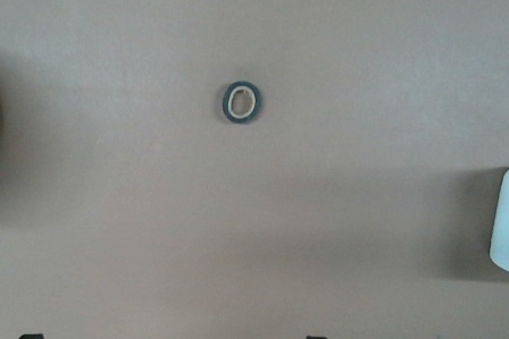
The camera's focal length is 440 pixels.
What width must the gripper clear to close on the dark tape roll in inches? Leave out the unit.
2.0
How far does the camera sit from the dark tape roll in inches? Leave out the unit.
23.2
